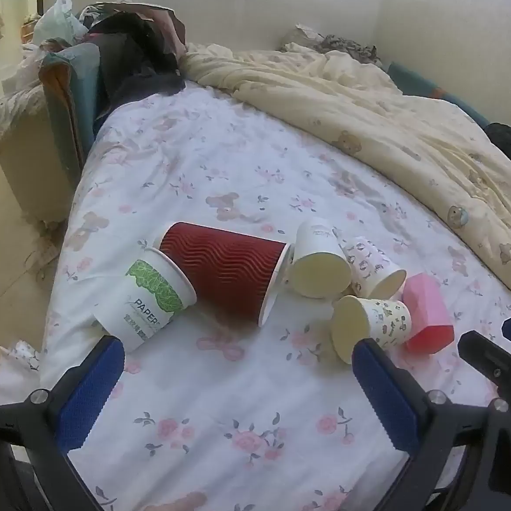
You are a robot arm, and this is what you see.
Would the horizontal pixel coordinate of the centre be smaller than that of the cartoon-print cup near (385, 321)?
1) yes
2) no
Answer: 1
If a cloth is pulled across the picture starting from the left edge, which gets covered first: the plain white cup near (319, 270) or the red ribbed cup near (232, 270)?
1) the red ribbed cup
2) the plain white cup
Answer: 1
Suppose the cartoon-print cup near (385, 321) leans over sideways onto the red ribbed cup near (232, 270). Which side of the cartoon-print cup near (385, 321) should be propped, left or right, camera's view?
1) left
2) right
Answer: 1
